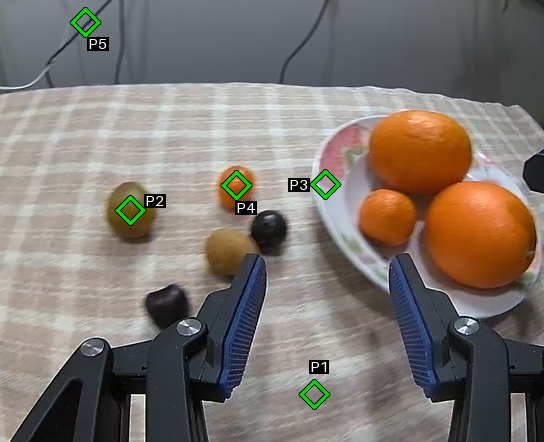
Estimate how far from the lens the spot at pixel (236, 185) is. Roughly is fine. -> It's 212 mm away.
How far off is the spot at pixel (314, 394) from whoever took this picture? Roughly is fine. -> Approximately 152 mm.
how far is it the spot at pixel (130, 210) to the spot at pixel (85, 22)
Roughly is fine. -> ~364 mm
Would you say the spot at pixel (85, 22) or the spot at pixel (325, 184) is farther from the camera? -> The spot at pixel (85, 22), by depth.
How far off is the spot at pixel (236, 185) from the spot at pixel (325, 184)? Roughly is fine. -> I'd say 56 mm.
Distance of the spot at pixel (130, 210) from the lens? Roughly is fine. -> That's 182 mm.
